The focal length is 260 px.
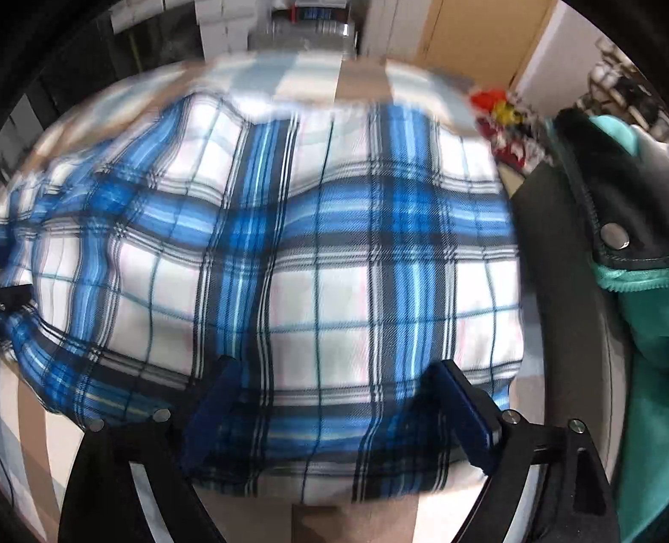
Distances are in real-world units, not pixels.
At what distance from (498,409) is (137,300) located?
0.524 feet

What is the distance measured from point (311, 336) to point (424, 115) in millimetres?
141

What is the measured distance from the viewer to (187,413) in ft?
0.211

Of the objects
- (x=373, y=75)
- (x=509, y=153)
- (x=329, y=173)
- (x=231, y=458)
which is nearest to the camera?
(x=231, y=458)

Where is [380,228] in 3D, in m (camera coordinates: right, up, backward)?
(0.020, 0.019, -0.115)

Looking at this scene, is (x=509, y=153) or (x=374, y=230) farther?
(x=509, y=153)

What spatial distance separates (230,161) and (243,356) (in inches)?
4.41

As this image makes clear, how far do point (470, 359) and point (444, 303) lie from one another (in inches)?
1.19

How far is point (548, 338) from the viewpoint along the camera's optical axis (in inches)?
5.27

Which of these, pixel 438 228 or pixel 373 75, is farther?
pixel 373 75

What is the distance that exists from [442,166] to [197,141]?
145 millimetres

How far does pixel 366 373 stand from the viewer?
0.330 feet

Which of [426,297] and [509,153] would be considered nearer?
[426,297]

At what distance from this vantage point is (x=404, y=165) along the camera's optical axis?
0.405 feet

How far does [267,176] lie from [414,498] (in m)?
0.198

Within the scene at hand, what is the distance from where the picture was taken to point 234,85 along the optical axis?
241 millimetres

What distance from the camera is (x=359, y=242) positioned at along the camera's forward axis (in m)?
0.113

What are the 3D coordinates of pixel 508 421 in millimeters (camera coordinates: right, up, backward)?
(56, -47, -60)

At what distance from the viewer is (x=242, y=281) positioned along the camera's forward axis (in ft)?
0.401

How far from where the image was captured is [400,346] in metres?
0.103

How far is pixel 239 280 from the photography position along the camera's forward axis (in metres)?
0.122

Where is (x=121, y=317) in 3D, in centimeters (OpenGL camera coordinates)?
(-10.5, -2.1, -9.7)

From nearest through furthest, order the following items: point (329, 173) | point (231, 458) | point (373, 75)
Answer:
point (231, 458) < point (329, 173) < point (373, 75)
